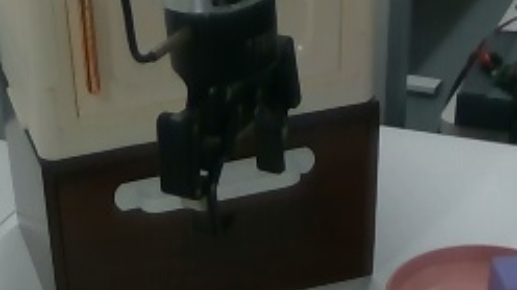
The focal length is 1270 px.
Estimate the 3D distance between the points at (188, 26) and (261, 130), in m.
0.14
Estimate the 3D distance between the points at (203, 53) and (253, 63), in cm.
3.4
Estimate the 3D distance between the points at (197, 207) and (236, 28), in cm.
13.3
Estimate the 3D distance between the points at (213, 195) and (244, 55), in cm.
10.4
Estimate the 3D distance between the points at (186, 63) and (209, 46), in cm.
2.4
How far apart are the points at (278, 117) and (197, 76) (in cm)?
10.7
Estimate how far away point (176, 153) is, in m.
0.85
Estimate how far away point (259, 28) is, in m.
0.83
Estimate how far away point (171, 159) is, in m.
0.85
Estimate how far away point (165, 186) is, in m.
0.87
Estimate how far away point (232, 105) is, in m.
0.87
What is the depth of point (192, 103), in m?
0.86
